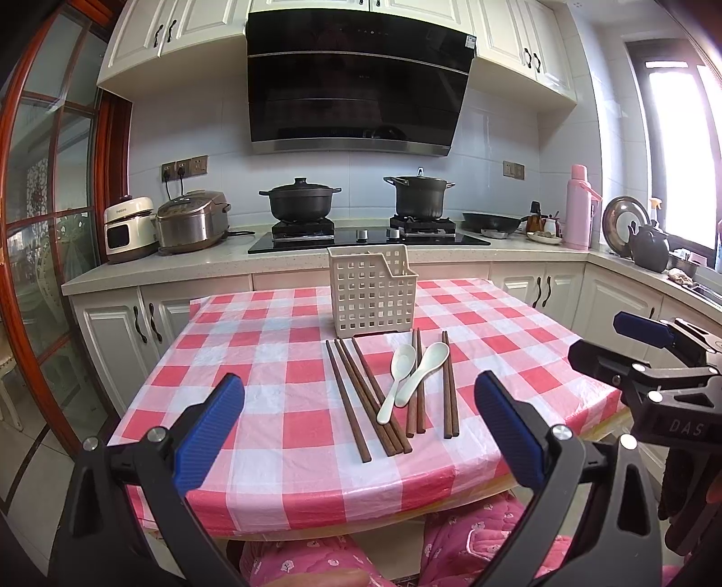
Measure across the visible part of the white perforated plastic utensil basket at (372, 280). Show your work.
Actual span ≈ 14.6 cm
Opposite edges: (331, 293), (415, 287)
Span in the image = √((415 − 331)² + (293 − 287)²) = 84 px
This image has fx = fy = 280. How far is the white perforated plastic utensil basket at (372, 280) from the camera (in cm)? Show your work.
Depth = focal length × actual span / span in the image = 280 × 14.6 / 84 = 48.7 cm
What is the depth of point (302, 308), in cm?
62.6
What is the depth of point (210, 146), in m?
1.041
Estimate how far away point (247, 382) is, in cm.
36.7
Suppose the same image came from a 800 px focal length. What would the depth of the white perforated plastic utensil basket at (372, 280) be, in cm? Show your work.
Depth = focal length × actual span / span in the image = 800 × 14.6 / 84 = 139.0 cm
